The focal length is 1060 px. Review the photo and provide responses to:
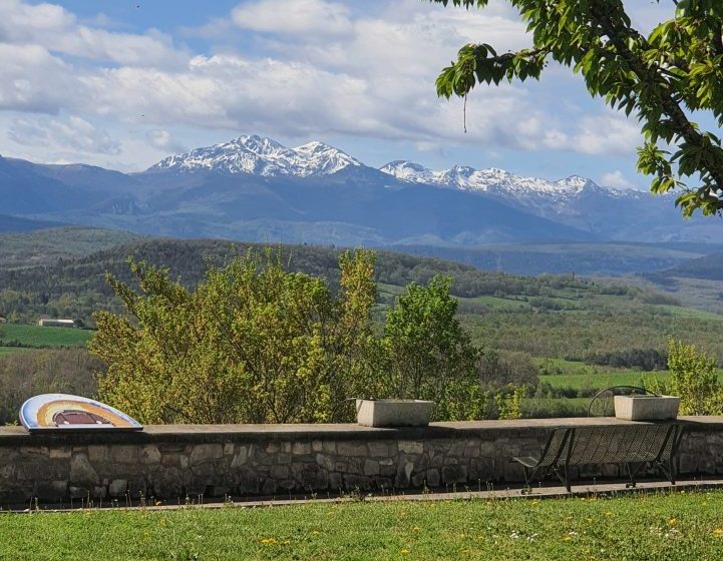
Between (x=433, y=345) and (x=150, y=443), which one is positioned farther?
(x=433, y=345)

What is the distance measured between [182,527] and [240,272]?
59.7ft

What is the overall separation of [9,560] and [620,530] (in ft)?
17.2

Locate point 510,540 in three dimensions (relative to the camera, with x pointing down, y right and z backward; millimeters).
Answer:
(2226, 1278, -9109)

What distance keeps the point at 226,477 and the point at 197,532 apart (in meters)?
3.04

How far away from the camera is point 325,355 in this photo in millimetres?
26844

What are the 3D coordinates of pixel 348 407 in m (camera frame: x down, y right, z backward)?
(3.16, -0.33, -26.56)

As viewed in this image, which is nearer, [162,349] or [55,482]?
[55,482]

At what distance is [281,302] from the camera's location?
2619 cm

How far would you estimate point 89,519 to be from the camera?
9680 millimetres

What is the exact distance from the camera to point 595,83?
7824 mm

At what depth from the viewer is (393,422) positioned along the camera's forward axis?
42.7 ft

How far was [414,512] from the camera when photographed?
34.6ft

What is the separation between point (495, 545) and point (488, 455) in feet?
14.8

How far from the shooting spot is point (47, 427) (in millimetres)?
11398

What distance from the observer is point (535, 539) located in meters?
9.19

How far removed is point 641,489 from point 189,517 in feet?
19.0

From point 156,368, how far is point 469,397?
34.0 feet

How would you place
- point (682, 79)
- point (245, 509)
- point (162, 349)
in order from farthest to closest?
point (162, 349) > point (245, 509) > point (682, 79)

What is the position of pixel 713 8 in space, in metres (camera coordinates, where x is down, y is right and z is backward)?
(-1.77, 2.29, -6.93)

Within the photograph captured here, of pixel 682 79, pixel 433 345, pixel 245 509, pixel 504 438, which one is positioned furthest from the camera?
pixel 433 345

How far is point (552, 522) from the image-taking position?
9984 millimetres

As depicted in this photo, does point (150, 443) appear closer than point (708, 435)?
Yes
